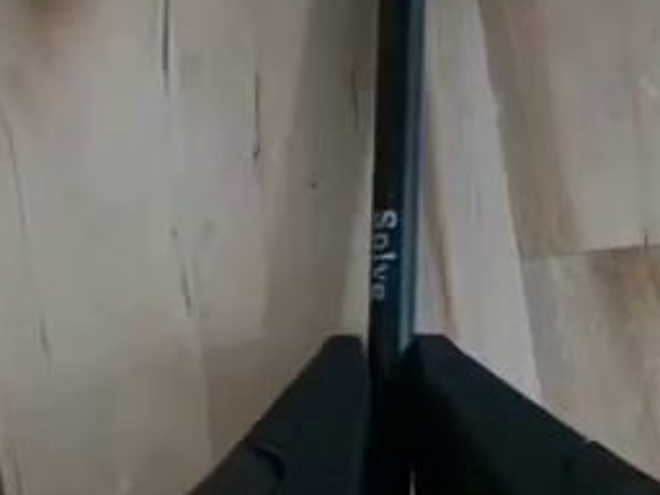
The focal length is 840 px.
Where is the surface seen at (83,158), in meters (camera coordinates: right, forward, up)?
(-0.030, 0.101, 0.011)

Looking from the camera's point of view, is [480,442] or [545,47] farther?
[545,47]

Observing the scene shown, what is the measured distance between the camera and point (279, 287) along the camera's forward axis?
0.329 feet

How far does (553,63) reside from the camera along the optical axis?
106 millimetres

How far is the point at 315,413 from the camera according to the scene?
0.081 m

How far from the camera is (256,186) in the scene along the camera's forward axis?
0.102 m

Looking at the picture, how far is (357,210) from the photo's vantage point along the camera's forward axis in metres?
0.102

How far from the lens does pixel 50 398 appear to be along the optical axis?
0.097 meters

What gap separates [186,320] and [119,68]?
0.106ft

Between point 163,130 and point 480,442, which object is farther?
point 163,130

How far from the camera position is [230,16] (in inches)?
4.12

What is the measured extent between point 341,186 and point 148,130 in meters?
0.025

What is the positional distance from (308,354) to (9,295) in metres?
0.036

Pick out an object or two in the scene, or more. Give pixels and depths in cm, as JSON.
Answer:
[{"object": "thin black liner", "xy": [385, 225], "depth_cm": 9.8}]

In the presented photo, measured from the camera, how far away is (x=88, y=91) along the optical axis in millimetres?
102

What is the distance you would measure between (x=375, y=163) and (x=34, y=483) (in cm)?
5.4

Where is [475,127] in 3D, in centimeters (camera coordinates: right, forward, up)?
(1.8, 10.4, 1.5)
